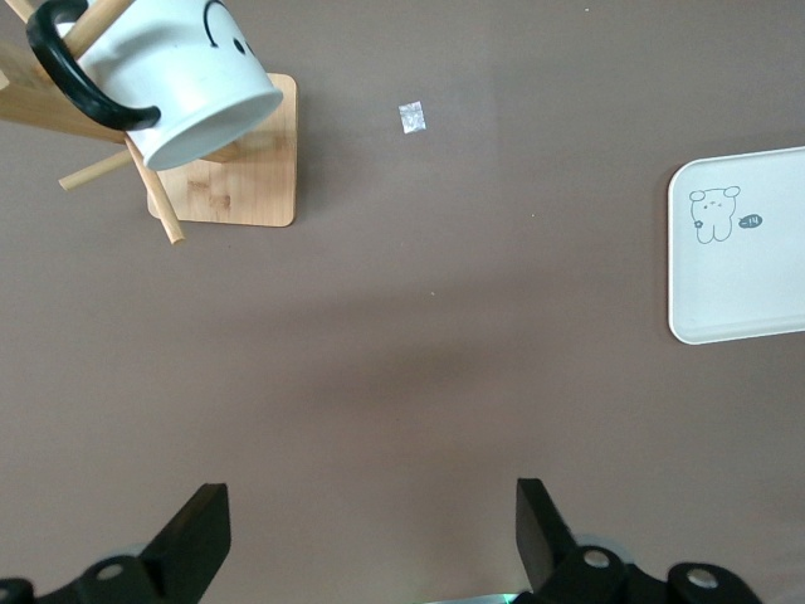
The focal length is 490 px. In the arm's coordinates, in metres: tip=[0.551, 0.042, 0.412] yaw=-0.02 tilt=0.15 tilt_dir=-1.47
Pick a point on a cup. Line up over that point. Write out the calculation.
Cup: pixel (174, 76)
Spot straight below the gripper: (391, 276)
Offset right in the image ~ -0.101 m
Offset up in the image ~ 0.156 m
Image right, in the arm's axes = (cos(yaw), sin(yaw)) = (cos(-0.02), sin(-0.02)) = (1.000, -0.020)
Image up, in the arm's axes = (-sin(yaw), cos(yaw)) = (0.020, 1.000)
Move = offset right * image right + offset up * image up = -0.101 * (1.000, -0.020) + 0.156 * (0.020, 1.000) = (-0.098, 0.158) m
Goal = tip + move = (0.551, 0.042) + (-0.098, 0.158) = (0.453, 0.200) m
Distance to move = sqrt((-0.098)**2 + 0.158**2) = 0.186 m
Lined up to begin with (within 0.02 m)? 0.186 >= 0.02, so no
